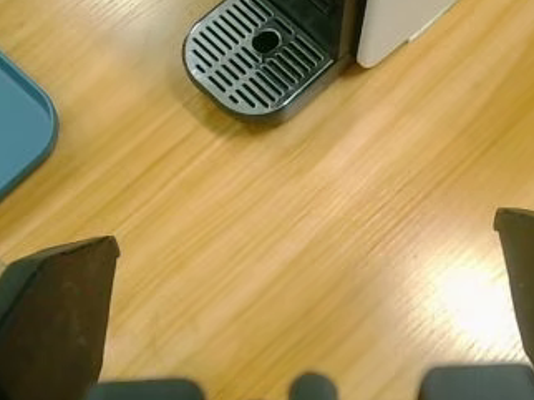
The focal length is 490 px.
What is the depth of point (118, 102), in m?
0.34
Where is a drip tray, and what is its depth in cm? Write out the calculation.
Position in the image: (252, 60)
Edges: (209, 16), (296, 102)
Size in the image = √((296 - 209)² + (102 - 16)²) = 122 px
True size ≈ 8.3 cm
Depth = focal length · true size / size in the image = 490 · 8.3 / 122 = 33.3 cm
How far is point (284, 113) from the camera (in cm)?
31.8
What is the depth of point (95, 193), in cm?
32.2
